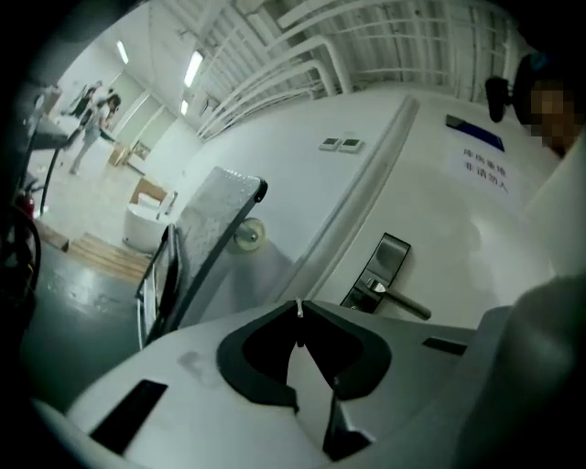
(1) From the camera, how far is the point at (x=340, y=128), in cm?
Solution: Roughly 60.3 cm from the viewpoint.
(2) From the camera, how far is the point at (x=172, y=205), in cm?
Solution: Roughly 204.4 cm from the viewpoint.
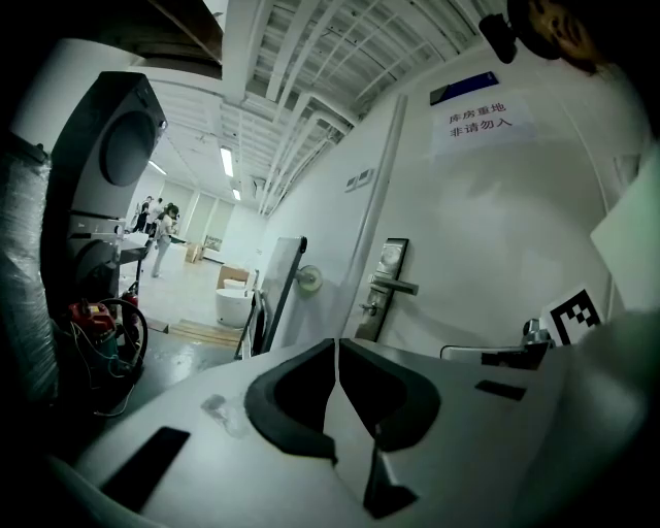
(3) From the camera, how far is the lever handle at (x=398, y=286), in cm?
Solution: Roughly 29.9 cm from the viewpoint.
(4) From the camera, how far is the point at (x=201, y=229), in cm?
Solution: Roughly 464.3 cm from the viewpoint.
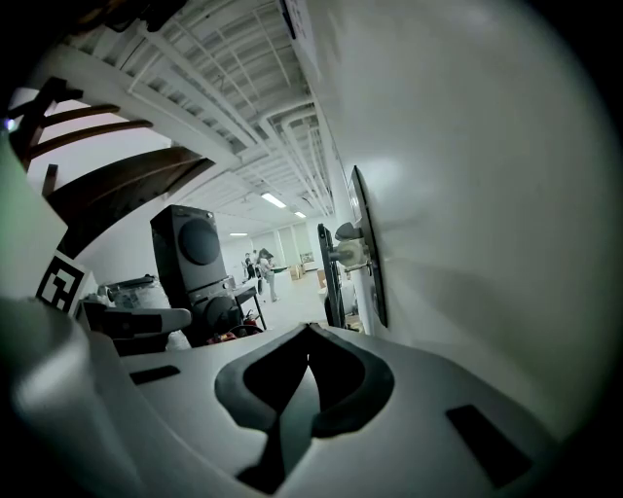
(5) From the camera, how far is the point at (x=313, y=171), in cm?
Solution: Roughly 241.7 cm from the viewpoint.
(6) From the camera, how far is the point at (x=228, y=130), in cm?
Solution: Roughly 131.8 cm from the viewpoint.
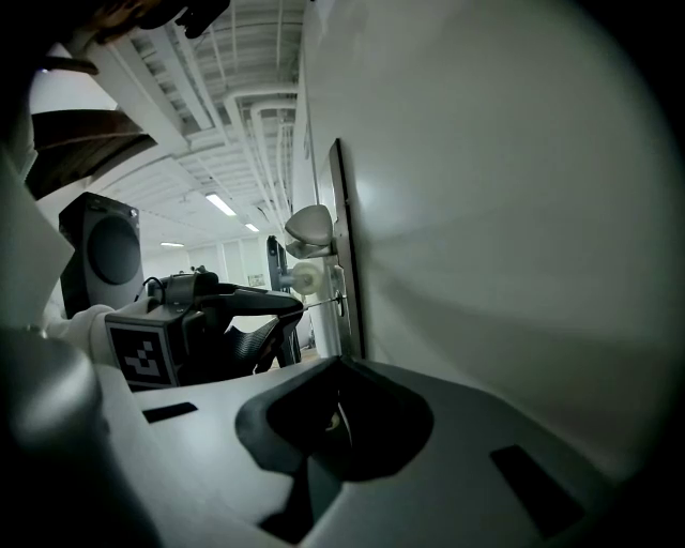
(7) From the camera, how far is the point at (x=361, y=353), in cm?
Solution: Roughly 19.9 cm from the viewpoint.
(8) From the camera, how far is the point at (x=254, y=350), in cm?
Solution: Roughly 14.5 cm from the viewpoint.
